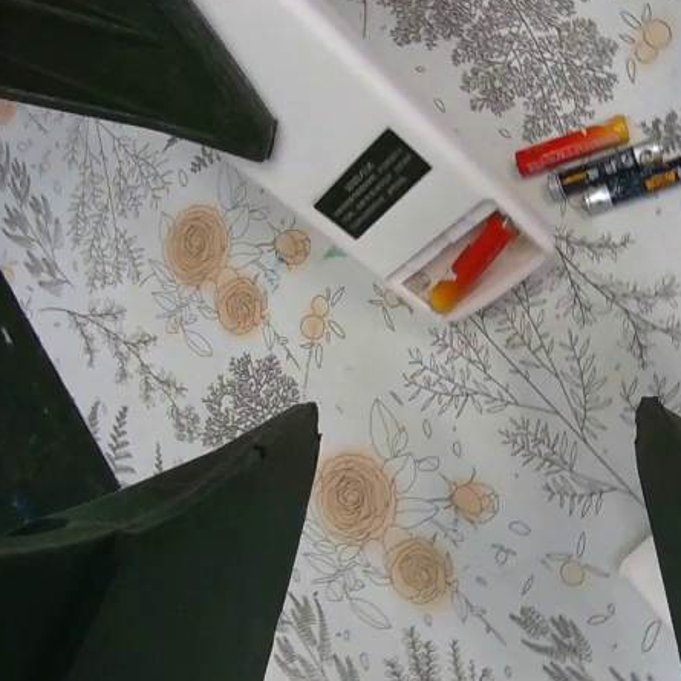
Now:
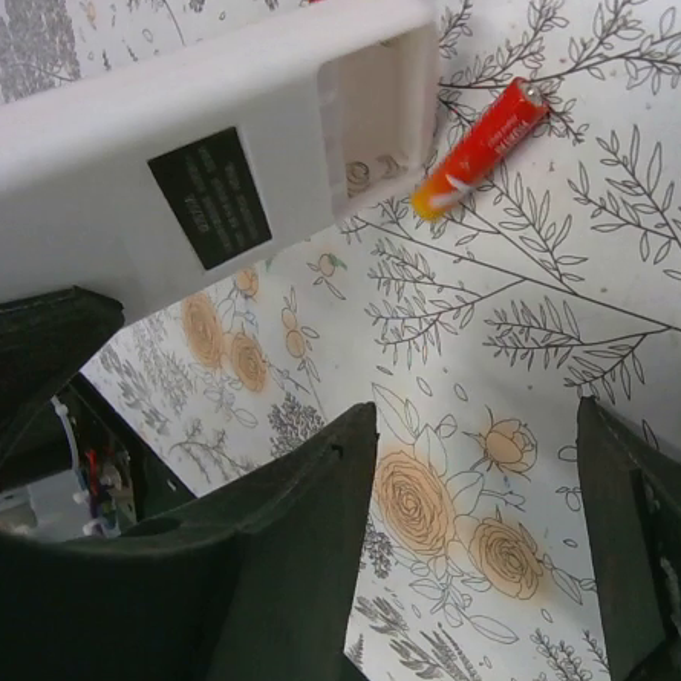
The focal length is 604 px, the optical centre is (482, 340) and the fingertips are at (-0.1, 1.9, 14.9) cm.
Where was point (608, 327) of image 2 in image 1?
[594, 472]
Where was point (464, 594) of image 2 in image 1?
[359, 580]
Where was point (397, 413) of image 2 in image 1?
[386, 432]
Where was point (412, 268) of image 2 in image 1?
[473, 351]
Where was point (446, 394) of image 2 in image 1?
[443, 443]
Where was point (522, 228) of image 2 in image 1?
[575, 385]
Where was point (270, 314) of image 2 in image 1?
[299, 289]
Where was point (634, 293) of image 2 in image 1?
[624, 464]
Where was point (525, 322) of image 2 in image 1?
[540, 437]
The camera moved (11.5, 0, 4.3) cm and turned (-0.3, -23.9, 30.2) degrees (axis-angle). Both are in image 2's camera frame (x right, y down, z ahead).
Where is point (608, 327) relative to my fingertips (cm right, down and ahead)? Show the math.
Match in image 1: (594, 472)
Lens distortion: small
Corrected for the turn = (594, 472) rotated by (0.3, 23.9, -30.2) degrees = (950, 331)
Disparity in x = 950 - 608 = 342 px
Pixels from centre = 950 - 482 = 468 px
Depth = (focal length × move right - pixels from centre × move ahead) / disparity = (604 × 11.5 - 468 × 4.3) / 342 = (6946 - 2012.4) / 342 = 4933.6 / 342 = 14.4 cm
Right of the camera = (x - centre x) × depth / focal length = (608 - 482) × 14.4 / 604 = 3.0 cm
Down from the camera = (y - centre y) × depth / focal length = (327 - 340) × 14.4 / 604 = -0.3 cm
Offset = (right, down, depth) - fingertips = (3.0, -0.3, 14.4) - (-0.1, 1.9, 14.9) = (3.1, -2.2, -0.5) cm
Would closing now pinch that exact spot? no
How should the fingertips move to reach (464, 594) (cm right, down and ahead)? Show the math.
Match in image 1: (359, 580)
Lens distortion: small
Corrected for the turn = (359, 580) rotated by (0.3, 23.9, -30.2) degrees = (748, 550)
Disparity in x = 748 - 464 = 284 px
Pixels from centre = 748 - 482 = 266 px
Depth = (focal length × move right - pixels from centre × move ahead) / disparity = (604 × 11.5 - 266 × 4.3) / 284 = (6946 - 1143.8) / 284 = 5802.2 / 284 = 20.4 cm
Right of the camera = (x - centre x) × depth / focal length = (464 - 482) × 20.4 / 604 = -0.6 cm
Down from the camera = (y - centre y) × depth / focal length = (594 - 340) × 20.4 / 604 = 8.6 cm
Offset = (right, down, depth) - fingertips = (-0.6, 8.6, 20.4) - (-0.1, 1.9, 14.9) = (-0.5, 6.7, 5.5) cm
Would closing now pinch that exact spot? no
